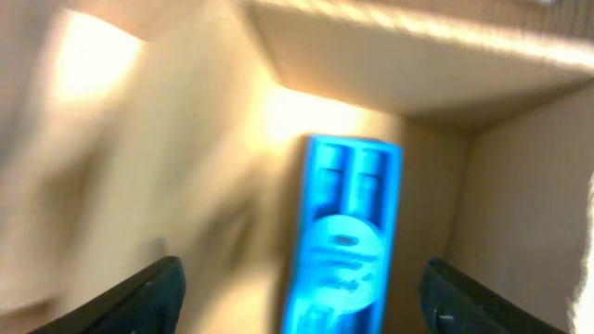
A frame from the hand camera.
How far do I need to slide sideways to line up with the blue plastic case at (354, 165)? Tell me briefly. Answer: Just about 3.3 centimeters right.
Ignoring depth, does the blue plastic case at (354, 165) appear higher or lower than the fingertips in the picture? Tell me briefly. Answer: In the picture, the blue plastic case at (354, 165) appears higher than the fingertips.
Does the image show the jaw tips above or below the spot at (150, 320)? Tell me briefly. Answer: In the image, the jaw tips are above the spot at (150, 320).
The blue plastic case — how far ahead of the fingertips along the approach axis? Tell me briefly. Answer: 9.1 centimeters in the pointing direction.
